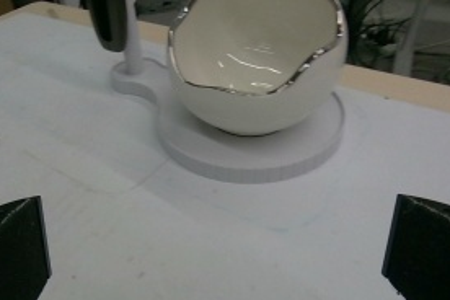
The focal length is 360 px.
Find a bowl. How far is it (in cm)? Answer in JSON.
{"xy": [255, 66], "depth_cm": 32.0}
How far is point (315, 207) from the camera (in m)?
0.251
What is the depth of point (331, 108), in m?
0.314
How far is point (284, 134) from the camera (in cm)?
28.8
